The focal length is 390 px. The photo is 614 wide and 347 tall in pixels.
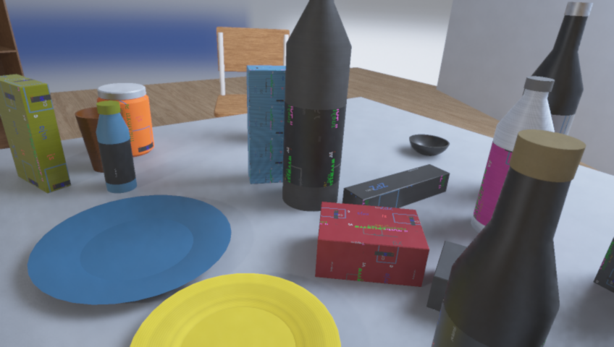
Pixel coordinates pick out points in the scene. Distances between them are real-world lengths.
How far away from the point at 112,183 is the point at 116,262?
0.619 feet

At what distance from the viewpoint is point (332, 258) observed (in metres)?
0.426

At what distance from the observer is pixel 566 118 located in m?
0.567

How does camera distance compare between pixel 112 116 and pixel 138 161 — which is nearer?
pixel 112 116

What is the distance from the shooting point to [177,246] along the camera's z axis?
472 mm

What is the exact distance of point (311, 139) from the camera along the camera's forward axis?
525 mm

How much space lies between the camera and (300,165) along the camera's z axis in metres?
0.546

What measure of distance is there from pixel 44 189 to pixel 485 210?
0.644m

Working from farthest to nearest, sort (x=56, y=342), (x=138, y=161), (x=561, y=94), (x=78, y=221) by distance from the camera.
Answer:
(x=138, y=161) > (x=561, y=94) > (x=78, y=221) > (x=56, y=342)

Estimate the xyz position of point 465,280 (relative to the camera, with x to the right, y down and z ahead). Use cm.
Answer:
(9.2, 6.2, 22.4)

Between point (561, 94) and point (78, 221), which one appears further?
point (561, 94)

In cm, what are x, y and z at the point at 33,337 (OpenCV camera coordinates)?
(-24.6, 14.7, 34.6)

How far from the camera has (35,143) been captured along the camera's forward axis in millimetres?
550

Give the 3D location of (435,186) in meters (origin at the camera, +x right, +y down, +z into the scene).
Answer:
(0.210, 0.022, 0.630)

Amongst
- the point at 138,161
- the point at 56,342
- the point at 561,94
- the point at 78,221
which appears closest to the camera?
the point at 56,342

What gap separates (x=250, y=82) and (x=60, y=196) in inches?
13.08

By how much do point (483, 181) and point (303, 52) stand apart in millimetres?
299

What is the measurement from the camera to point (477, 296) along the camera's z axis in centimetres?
21.6

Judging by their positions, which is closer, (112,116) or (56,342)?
(56,342)

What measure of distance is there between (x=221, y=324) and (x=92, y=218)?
259 millimetres

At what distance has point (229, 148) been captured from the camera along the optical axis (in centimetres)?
78.8

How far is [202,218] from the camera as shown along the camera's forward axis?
20.47 inches

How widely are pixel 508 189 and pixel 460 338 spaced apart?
0.095m
